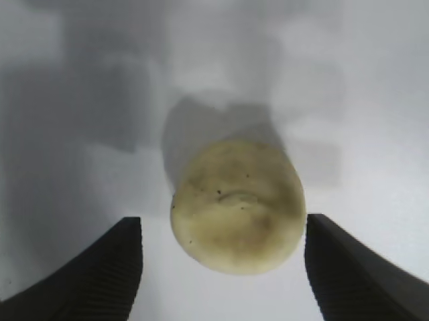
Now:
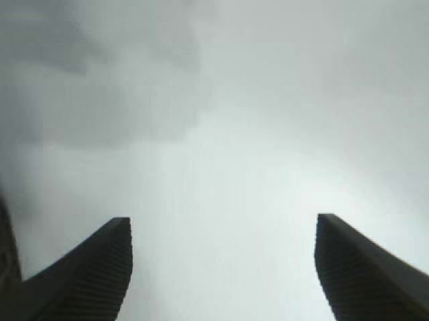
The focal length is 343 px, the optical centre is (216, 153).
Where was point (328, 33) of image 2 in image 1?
out of view
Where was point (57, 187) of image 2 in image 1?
out of view
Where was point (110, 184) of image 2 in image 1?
out of view
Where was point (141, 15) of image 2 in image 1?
out of view
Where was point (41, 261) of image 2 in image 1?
out of view
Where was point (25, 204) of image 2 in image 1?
out of view
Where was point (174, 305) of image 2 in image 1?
out of view
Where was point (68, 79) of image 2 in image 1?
out of view
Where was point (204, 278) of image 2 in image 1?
out of view
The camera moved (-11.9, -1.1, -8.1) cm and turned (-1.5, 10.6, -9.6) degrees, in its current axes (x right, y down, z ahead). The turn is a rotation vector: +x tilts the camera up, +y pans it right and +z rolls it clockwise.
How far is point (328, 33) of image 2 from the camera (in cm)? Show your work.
Match in image 1: out of view, so can't triangulate
Depth: about 26.7 cm
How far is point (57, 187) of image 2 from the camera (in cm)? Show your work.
Match in image 1: out of view, so can't triangulate
Depth: about 28.2 cm
